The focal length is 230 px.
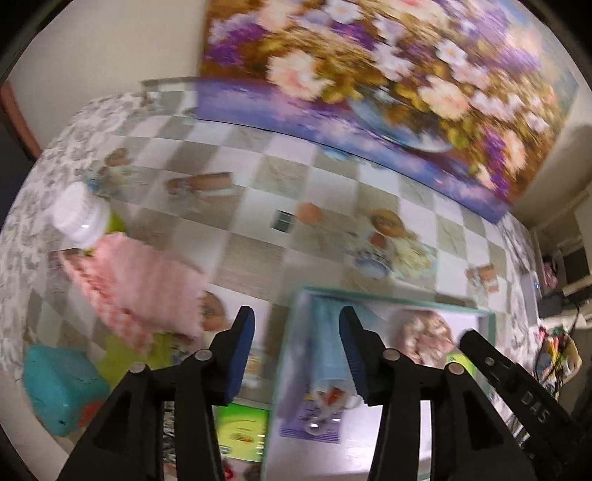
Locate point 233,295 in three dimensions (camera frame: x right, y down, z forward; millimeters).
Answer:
(-63, 42, 223)

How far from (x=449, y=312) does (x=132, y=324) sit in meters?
0.358

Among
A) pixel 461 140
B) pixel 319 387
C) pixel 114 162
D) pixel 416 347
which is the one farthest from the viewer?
pixel 114 162

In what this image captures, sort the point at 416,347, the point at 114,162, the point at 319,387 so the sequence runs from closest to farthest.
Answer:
the point at 319,387 < the point at 416,347 < the point at 114,162

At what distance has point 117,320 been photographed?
6.38 inches

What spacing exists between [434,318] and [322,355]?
0.147 metres

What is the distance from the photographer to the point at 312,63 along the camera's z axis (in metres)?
0.217

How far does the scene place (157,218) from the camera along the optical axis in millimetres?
239

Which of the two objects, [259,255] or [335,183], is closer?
[259,255]

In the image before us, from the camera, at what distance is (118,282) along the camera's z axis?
162 millimetres

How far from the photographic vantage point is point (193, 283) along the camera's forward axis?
0.703 feet

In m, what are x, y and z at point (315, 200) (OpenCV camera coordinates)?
(0.026, -0.066, 0.273)

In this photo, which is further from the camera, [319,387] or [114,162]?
[114,162]

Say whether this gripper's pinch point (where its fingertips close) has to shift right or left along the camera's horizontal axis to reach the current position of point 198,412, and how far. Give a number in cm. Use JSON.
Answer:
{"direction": "left", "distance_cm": 2.8}

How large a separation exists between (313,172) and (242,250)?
0.463 ft

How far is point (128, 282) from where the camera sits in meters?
0.165

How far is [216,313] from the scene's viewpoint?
214 mm

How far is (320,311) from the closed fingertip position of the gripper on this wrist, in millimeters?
83

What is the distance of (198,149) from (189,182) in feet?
0.202

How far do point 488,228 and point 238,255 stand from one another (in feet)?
1.430

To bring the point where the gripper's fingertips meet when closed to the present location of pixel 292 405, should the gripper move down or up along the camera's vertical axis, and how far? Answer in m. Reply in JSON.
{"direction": "down", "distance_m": 0.103}

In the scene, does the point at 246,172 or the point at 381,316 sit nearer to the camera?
the point at 381,316

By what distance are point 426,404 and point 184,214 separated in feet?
1.236

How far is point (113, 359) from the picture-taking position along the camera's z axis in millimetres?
173

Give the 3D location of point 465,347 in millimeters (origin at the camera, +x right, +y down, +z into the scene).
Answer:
(125, 69, 121)

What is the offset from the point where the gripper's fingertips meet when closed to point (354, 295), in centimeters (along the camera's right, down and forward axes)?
(5.7, 0.4, 7.9)

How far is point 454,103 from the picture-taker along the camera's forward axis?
20.1cm
